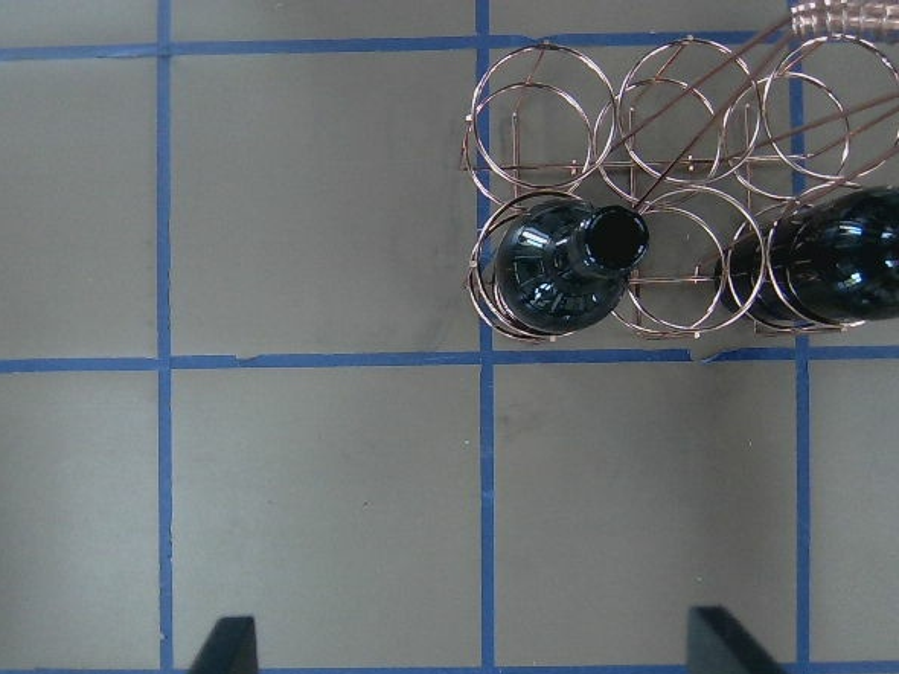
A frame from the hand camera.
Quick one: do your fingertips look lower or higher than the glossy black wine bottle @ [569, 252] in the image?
lower

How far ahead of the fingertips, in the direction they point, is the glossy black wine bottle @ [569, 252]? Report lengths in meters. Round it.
0.15

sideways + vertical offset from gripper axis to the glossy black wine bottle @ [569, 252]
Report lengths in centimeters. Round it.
5 to the right, then 9 up

